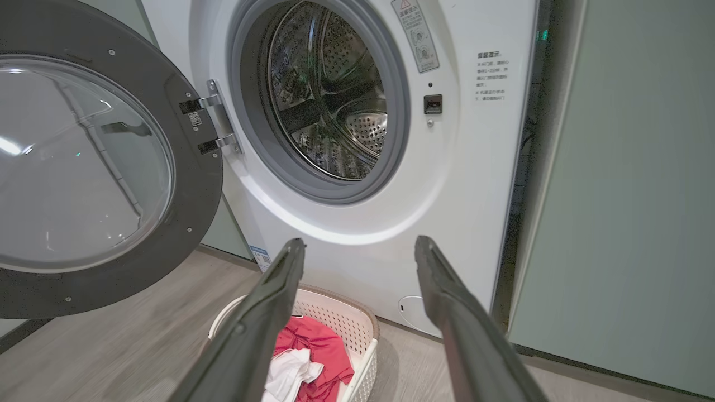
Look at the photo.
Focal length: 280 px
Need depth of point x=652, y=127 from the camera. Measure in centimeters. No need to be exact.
24 cm.
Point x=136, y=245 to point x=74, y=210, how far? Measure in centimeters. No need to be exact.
10 cm.
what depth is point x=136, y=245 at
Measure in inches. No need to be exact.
18 in.
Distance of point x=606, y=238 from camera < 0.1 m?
No.
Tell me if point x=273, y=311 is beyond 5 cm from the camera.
Yes.
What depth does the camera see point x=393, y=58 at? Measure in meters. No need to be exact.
0.32 m.
